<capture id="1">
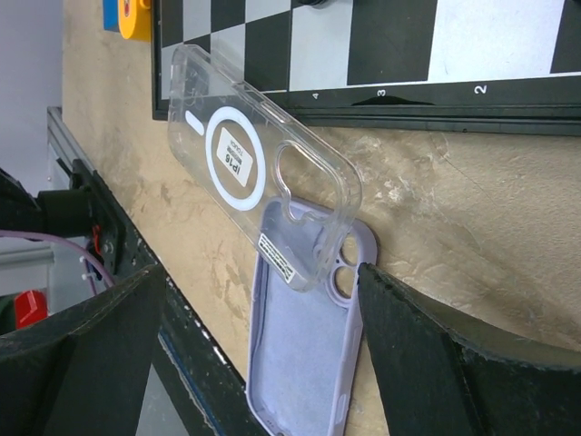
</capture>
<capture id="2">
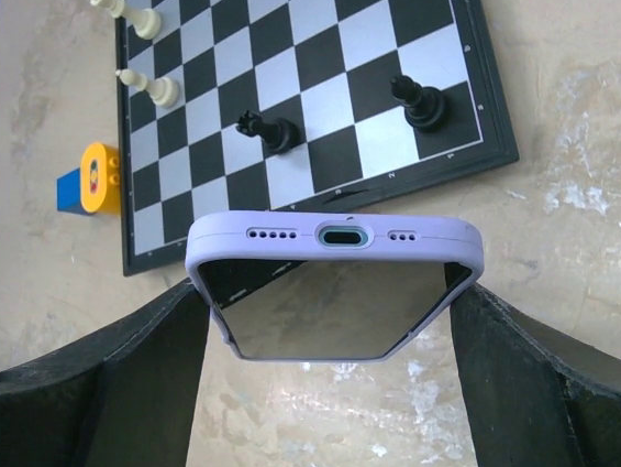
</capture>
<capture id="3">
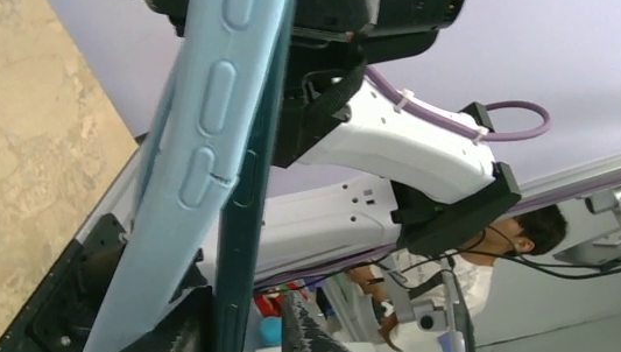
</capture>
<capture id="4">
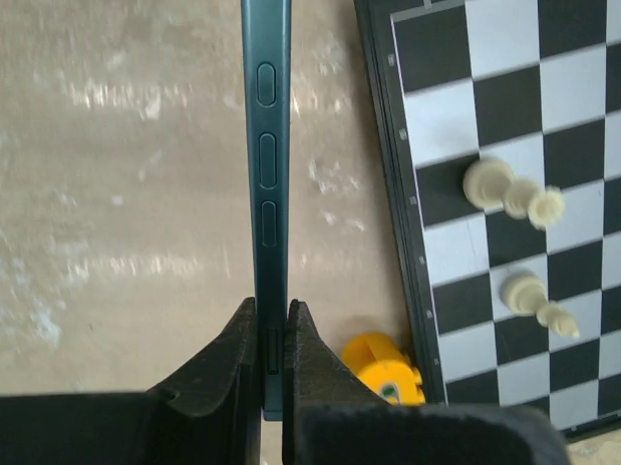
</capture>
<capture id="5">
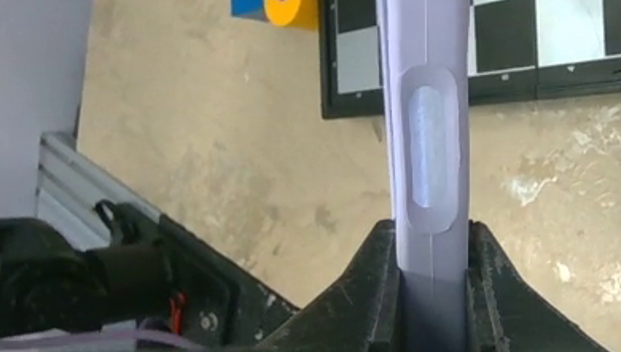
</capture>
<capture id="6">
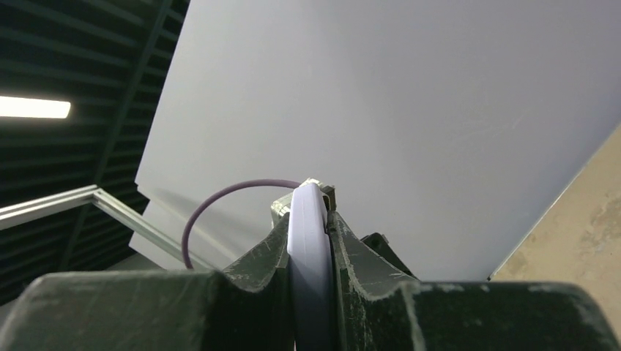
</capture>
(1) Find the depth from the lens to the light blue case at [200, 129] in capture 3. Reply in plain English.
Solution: The depth is 0.081 meters.
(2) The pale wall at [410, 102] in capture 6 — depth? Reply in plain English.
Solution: Close to 0.673 meters.
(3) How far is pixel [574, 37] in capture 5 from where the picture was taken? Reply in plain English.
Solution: It's about 0.299 meters away.
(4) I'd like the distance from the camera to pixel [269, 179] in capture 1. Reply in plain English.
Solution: The camera is 0.193 meters from pixel [269, 179] in capture 1.
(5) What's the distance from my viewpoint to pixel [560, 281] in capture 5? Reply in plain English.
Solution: Somewhere near 0.333 meters.
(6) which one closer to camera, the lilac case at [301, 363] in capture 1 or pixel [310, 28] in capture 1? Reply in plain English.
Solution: That would be pixel [310, 28] in capture 1.
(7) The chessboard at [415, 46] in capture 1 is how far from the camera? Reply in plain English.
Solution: I'd say 0.139 meters.
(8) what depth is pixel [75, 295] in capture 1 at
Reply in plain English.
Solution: Looks like 0.644 meters.
